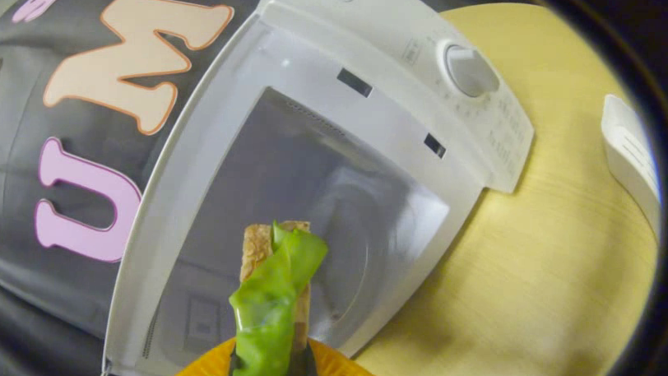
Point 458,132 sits 161 millimetres from the camera.
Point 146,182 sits 419 millimetres from the camera.
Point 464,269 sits 212 millimetres from the camera.
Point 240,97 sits 128 millimetres from the camera.
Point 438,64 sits 134 millimetres from the camera.
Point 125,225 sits 418 millimetres from the camera.
